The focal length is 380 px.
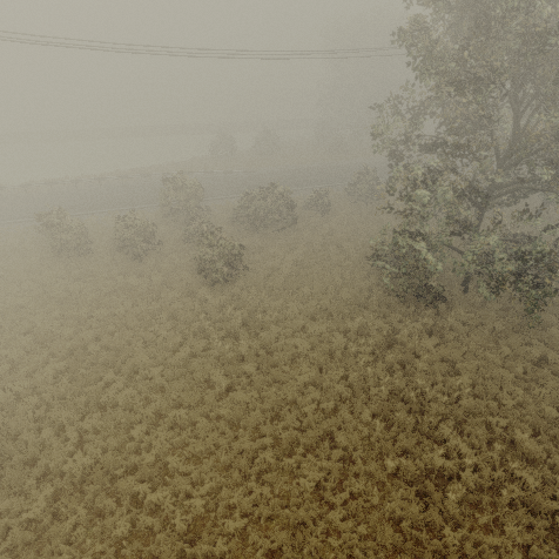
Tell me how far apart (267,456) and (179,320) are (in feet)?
29.5

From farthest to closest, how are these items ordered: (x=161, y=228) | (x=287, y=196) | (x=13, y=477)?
(x=161, y=228), (x=287, y=196), (x=13, y=477)

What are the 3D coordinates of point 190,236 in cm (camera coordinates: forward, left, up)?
(2402, 550, 263)

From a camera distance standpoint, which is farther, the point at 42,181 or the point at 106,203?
the point at 42,181

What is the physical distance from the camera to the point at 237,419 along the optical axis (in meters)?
12.8

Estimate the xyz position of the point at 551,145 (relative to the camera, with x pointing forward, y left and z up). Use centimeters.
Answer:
(1424, -1046, 514)

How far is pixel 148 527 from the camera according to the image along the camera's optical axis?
998 cm

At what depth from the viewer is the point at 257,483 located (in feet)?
35.9

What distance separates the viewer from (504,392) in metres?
13.1

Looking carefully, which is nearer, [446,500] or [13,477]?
[446,500]

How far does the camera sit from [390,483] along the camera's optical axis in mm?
10768

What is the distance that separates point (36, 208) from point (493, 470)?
114 feet

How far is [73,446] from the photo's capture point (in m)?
11.9

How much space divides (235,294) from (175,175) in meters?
12.4

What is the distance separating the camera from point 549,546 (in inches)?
358

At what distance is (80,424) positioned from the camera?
12.5m

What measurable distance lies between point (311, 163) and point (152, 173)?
17.7 metres

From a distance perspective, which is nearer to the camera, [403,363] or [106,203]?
[403,363]

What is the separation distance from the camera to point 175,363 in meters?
15.2

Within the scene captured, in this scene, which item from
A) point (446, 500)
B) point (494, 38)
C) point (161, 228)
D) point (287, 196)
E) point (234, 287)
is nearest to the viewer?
point (446, 500)

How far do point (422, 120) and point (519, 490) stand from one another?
1651 cm
